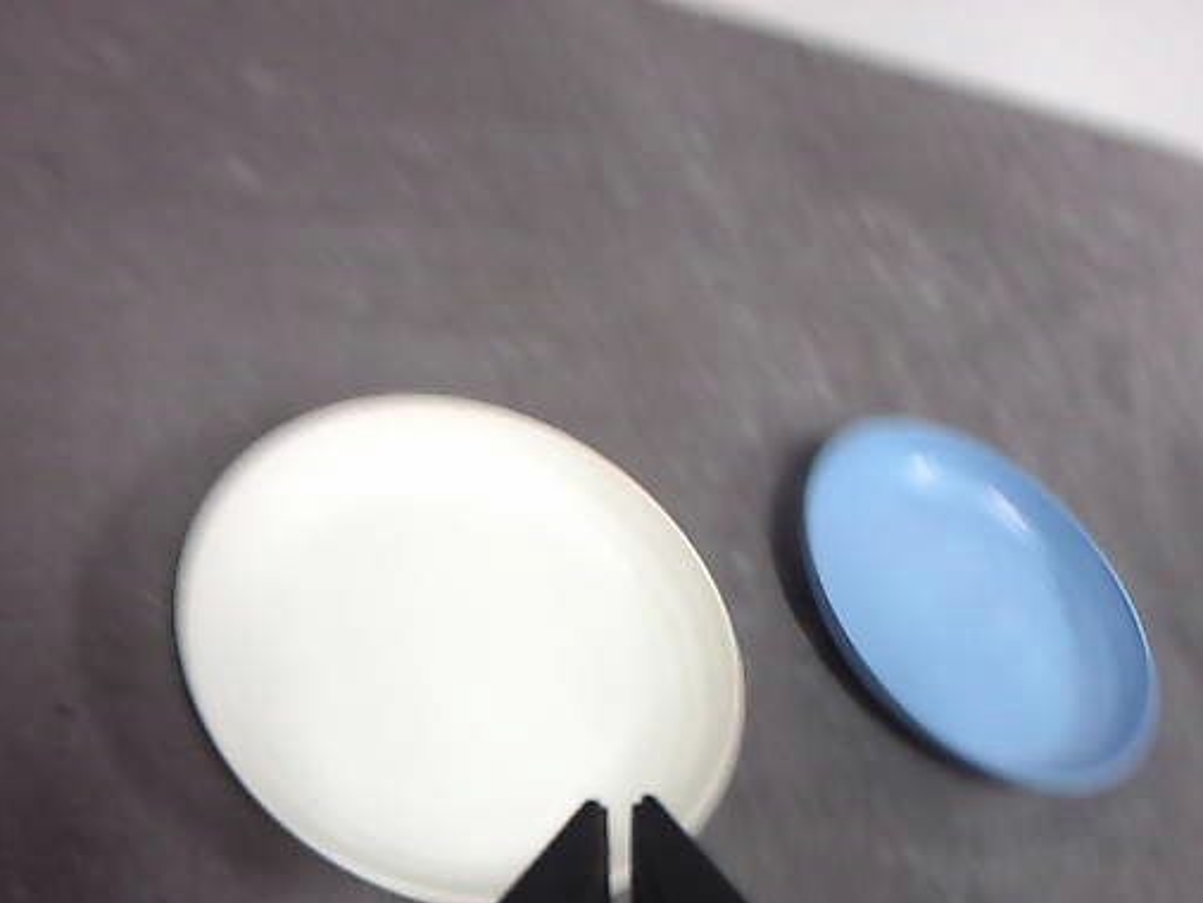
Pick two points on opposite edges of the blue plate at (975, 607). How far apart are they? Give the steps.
True span ≈ 20.3 cm
Edge pixels: (820, 450), (1135, 765)
Apparent span = sqrt((1135 - 820)^2 + (765 - 450)^2) = 445 px
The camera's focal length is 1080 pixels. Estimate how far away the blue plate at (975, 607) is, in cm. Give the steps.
Distance = focal length * true span / apparent span = 1080 * 20.3 / 445 = 49.3 cm
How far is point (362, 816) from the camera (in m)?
0.340
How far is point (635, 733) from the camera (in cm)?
40.3
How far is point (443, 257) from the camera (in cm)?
50.4
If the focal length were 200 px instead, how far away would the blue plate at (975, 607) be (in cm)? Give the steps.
Distance = focal length * true span / apparent span = 200 * 20.3 / 445 = 9.1 cm
